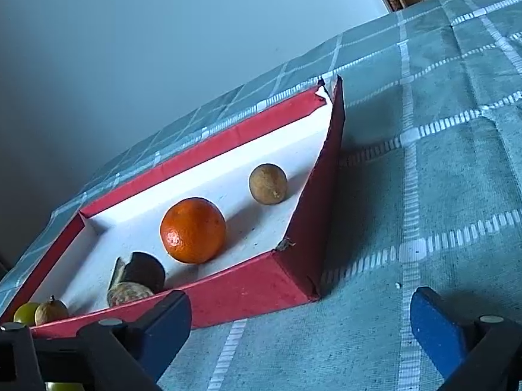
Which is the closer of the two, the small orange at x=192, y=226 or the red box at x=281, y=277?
Pretty sure it's the red box.

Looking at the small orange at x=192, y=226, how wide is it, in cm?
4.3 centimetres

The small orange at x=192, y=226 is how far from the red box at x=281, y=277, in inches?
approx 4.0 inches

